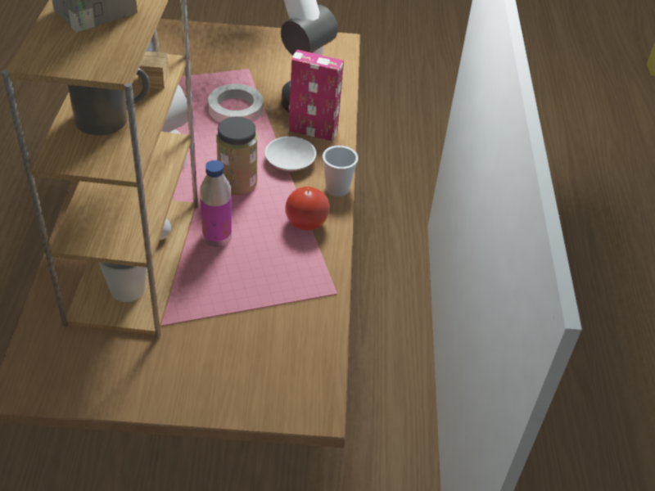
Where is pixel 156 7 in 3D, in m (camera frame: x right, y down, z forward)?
(-0.231, -0.323, 1.191)

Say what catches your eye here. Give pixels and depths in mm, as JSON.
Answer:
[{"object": "jar", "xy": [238, 153], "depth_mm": 1575}]

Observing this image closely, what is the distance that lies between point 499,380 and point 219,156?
0.636 metres

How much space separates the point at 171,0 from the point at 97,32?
2276mm

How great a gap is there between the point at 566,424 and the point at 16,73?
152.1 centimetres

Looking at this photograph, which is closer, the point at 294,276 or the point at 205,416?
the point at 205,416

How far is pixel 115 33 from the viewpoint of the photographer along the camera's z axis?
1.140 metres

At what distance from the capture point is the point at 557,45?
3248 mm

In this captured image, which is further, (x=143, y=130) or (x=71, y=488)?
(x=71, y=488)

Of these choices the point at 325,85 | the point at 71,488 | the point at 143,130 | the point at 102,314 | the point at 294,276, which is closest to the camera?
the point at 143,130

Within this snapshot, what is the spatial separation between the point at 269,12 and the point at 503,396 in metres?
2.248

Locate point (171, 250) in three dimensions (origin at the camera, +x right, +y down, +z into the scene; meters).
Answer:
(-0.271, 0.009, 1.528)

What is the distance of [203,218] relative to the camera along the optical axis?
1517 millimetres

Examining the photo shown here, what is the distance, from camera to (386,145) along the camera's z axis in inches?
109.22

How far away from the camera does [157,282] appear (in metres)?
1.475

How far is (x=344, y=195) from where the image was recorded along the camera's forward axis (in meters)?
1.674

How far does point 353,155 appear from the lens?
5.403ft

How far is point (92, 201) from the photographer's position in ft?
4.509
